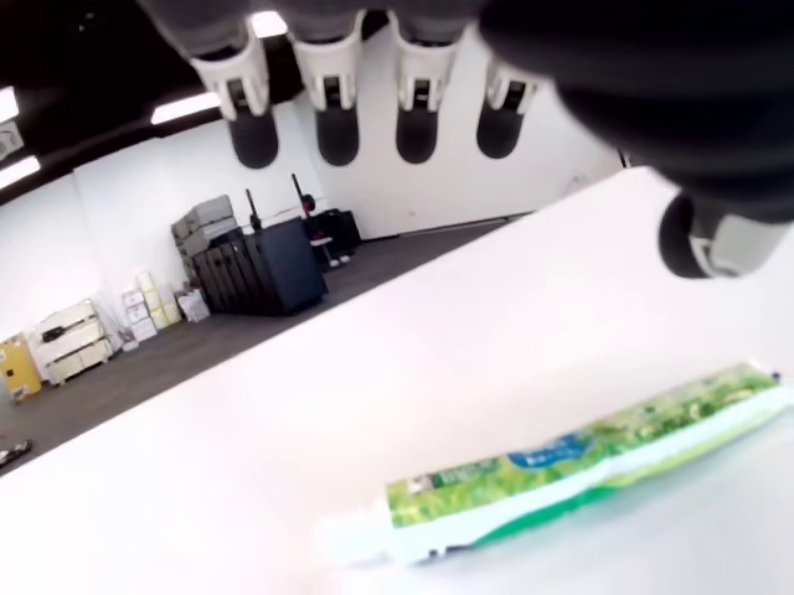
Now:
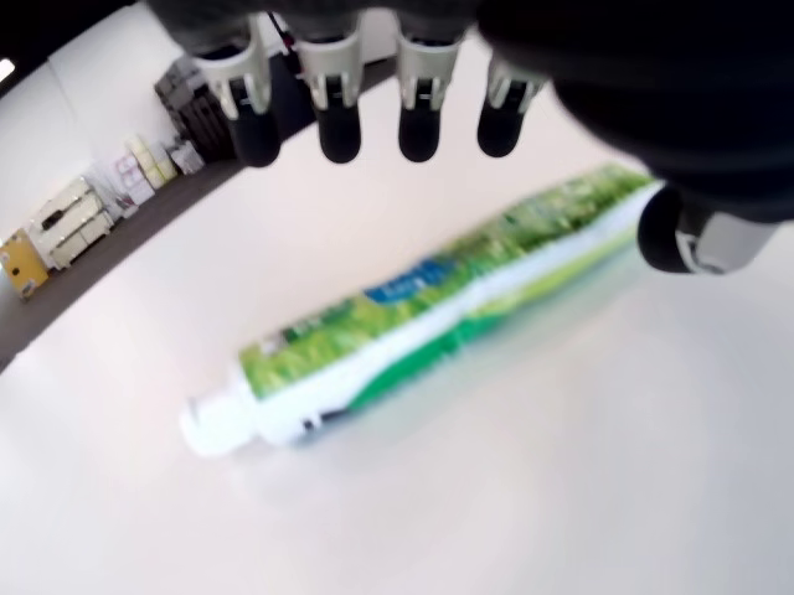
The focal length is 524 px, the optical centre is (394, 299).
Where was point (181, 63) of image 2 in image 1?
[201, 209]
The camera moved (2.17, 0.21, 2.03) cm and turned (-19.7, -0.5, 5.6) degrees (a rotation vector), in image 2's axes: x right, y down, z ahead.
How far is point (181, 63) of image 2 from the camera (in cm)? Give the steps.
Match in image 1: (201, 209)
Lens distortion: too large to triangulate
Depth by eye: about 435.5 cm
